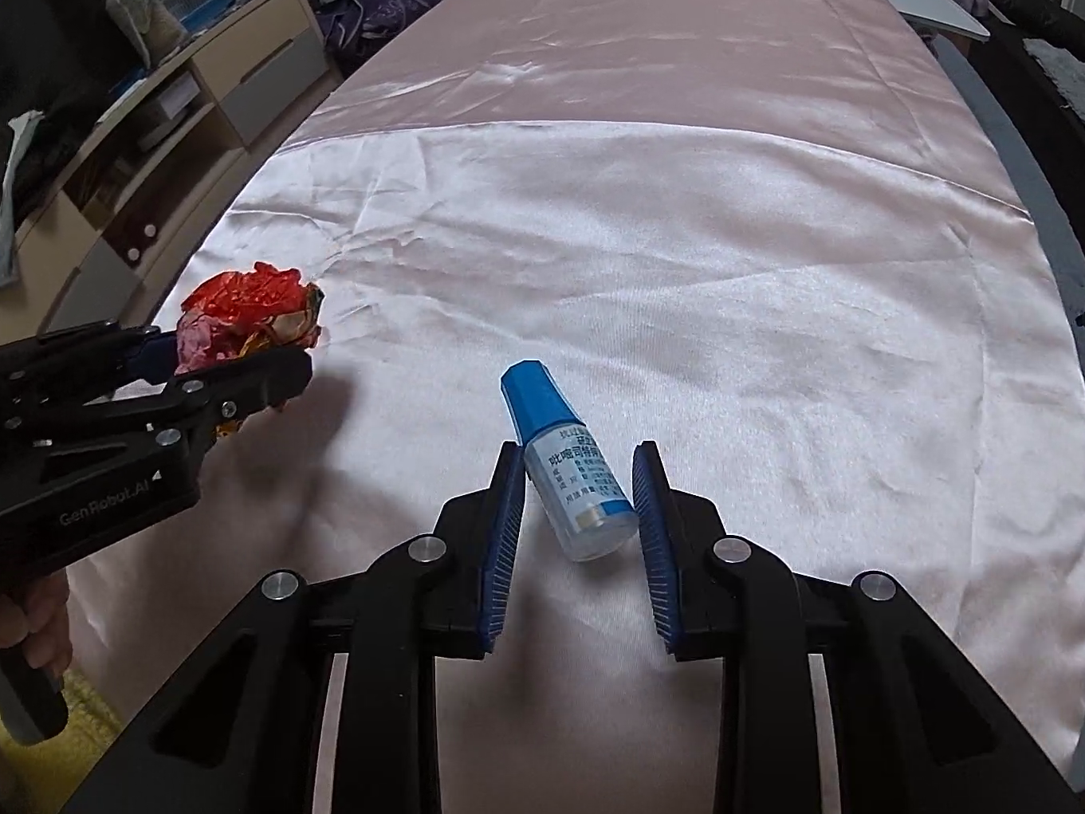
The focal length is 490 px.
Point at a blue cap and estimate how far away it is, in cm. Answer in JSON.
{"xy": [539, 400], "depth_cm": 13.0}
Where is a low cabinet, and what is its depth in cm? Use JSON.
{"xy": [201, 84], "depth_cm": 94.7}
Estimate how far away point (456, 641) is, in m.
0.066
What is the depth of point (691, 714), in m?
0.104
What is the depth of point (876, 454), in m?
0.133
